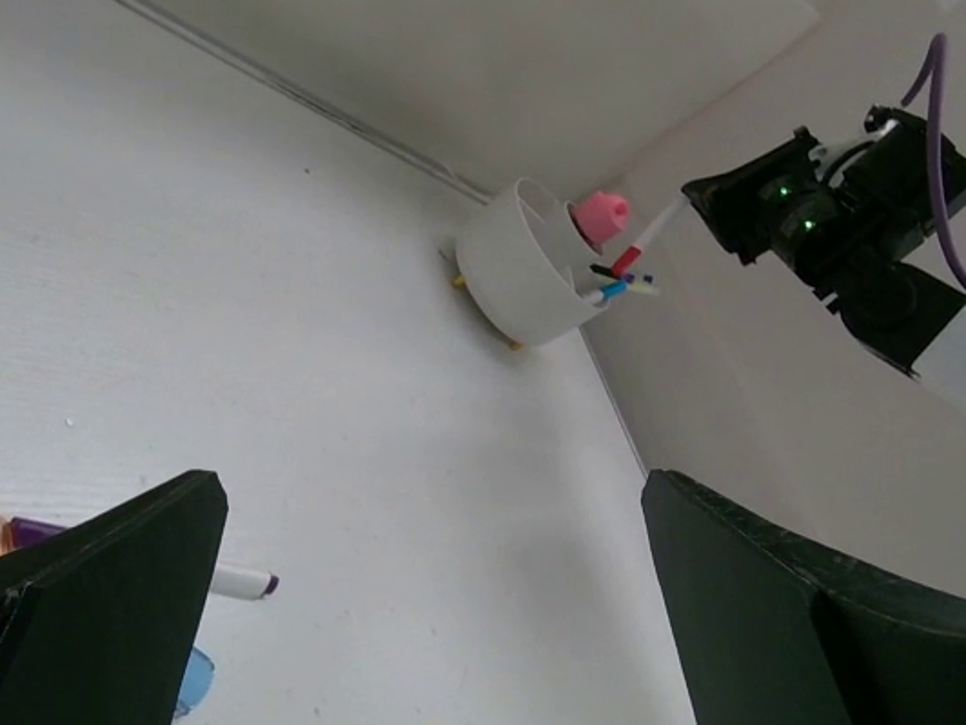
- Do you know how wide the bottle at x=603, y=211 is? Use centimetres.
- I'd say 4.7 cm.
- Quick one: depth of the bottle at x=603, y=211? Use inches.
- About 25.0 in.
